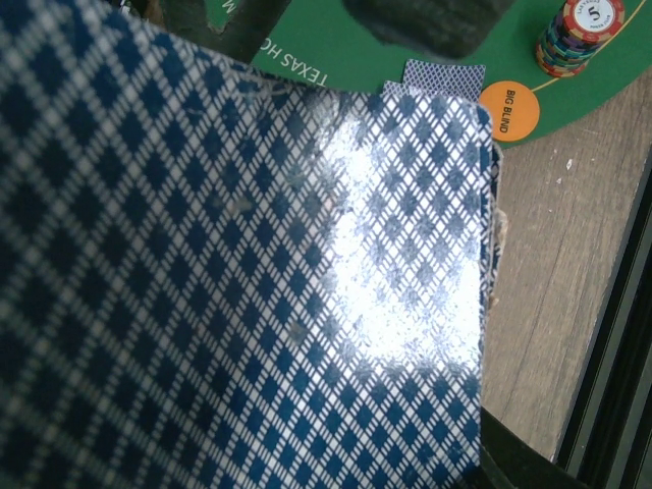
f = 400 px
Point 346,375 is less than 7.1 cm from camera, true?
Yes.

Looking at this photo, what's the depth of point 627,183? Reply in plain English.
Roughly 30.1 cm from the viewpoint.

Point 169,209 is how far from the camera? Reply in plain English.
Depth: 4.5 cm.

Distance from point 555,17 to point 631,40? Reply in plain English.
Best guess: 7.8 cm.

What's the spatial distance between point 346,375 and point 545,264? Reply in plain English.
29.4 cm or so.

